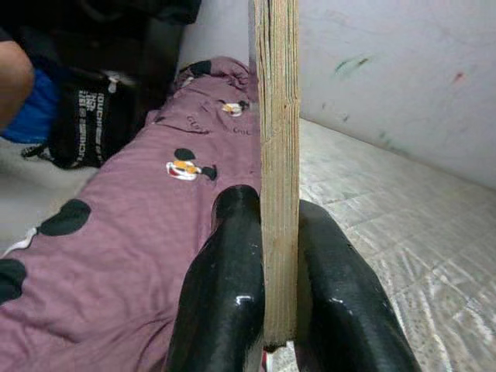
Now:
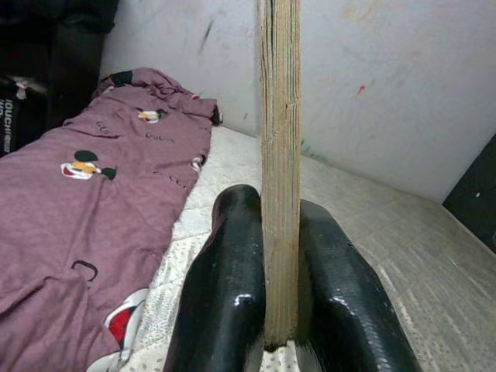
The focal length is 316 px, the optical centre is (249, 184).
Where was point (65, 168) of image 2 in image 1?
[170, 168]
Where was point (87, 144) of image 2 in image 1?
[183, 141]
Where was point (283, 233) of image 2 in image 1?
moved
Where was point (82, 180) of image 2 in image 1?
[187, 181]
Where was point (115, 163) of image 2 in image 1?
[211, 161]
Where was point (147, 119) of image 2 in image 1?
[232, 112]
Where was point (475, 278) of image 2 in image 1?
out of view
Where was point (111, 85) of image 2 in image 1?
[191, 76]
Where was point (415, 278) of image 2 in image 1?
out of view
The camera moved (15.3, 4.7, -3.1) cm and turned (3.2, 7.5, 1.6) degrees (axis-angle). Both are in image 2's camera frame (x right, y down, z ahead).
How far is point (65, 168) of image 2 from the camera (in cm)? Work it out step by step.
Match in image 1: (170, 168)
Lens distortion: small
With the camera's turn undone = (170, 168) rotated by (-3.2, -7.5, -1.6) degrees = (124, 188)
Disparity in x = 124 - 65 = 59 px
Pixels from centre = 124 - 249 = -125 px
Depth = (focal length * move right - pixels from centre * move ahead) / disparity = (316 * 15.3 - (-125) * (-3.1)) / 59 = (4834.8 - 387.5) / 59 = 4447.3 / 59 = 75.4 cm
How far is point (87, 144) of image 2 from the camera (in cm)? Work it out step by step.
Match in image 1: (183, 141)
Lens distortion: small
With the camera's turn undone = (183, 141) rotated by (-3.2, -7.5, -1.6) degrees = (138, 160)
Disparity in x = 138 - 87 = 51 px
Pixels from centre = 138 - 249 = -111 px
Depth = (focal length * move right - pixels from centre * move ahead) / disparity = (316 * 15.3 - (-111) * (-3.1)) / 51 = (4834.8 - 344.1) / 51 = 4490.7 / 51 = 88.1 cm
